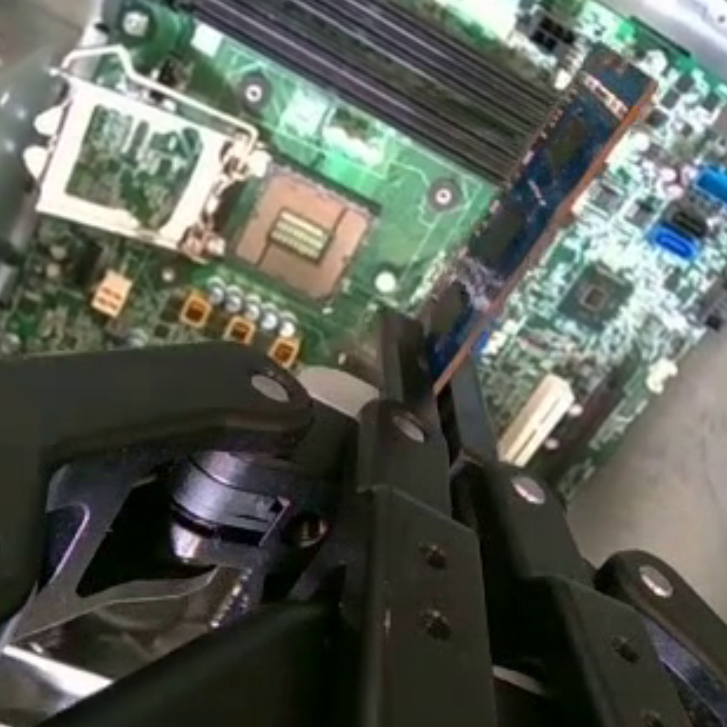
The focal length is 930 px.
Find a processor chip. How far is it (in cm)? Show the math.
Location: (307, 231)
Opposite edges: (255, 211), (352, 259)
Span in the image = √((352 − 255)² + (259 − 211)²) = 108 px
True span ≈ 3.9 cm
Depth = focal length × true span ÷ span in the image = 930 × 3.9 ÷ 108 = 33.6 cm
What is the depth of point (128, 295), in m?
0.351
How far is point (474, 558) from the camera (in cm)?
9.6
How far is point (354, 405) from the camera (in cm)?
13.2
